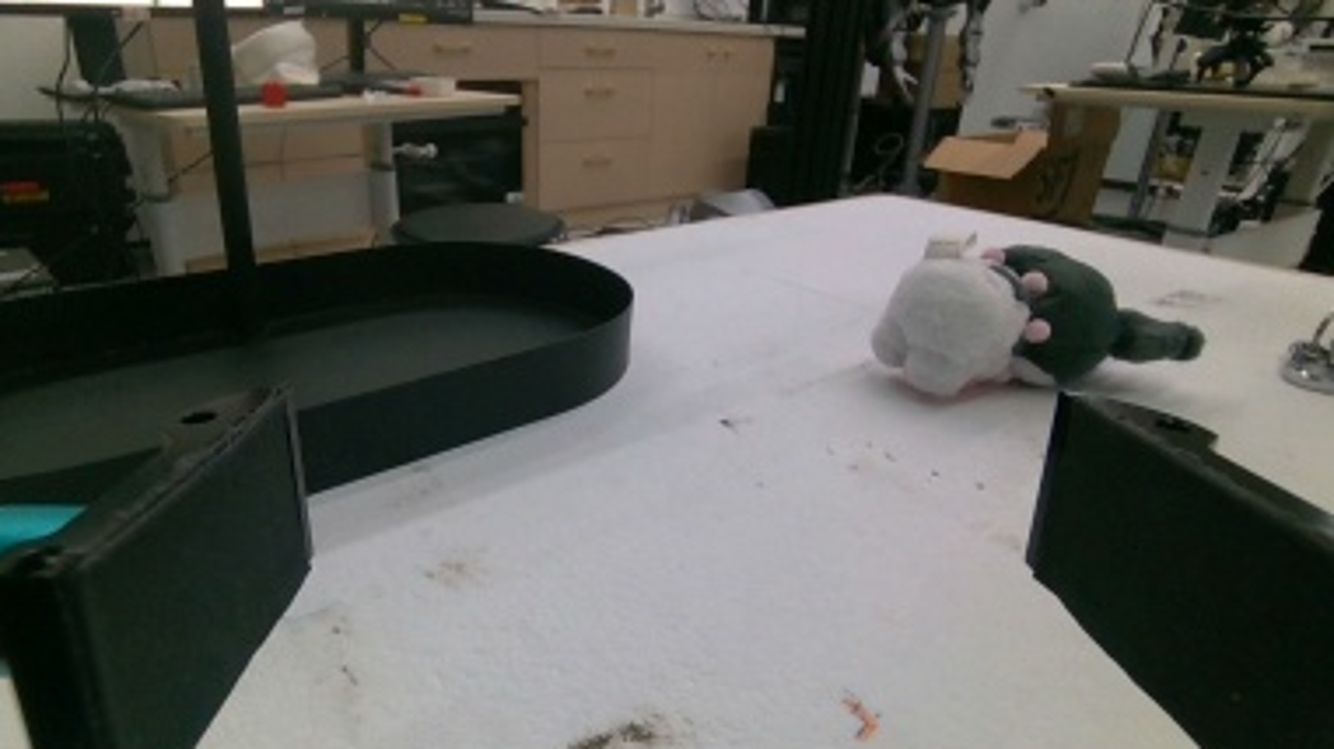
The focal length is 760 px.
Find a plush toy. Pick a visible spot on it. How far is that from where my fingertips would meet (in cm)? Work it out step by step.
Where the fingertips would meet: at (656, 427), depth ≈ 11.4 cm
Plush toy: at (1010, 316), depth ≈ 29.3 cm
Ahead = object depth - fingertip depth = 29.3 - 11.4 = 17.9 cm
Right of the fingertips ≈ 15.3 cm
Down from the fingertips ≈ -3.1 cm
Total distance = sqrt(ahead^2 + right^2 + down^2) = sqrt(17.9^2 + 15.3^2 + (-3.1)^2) = 23.8 cm
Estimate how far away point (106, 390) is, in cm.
29.8
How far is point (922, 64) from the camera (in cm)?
332.7
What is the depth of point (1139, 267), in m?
0.52
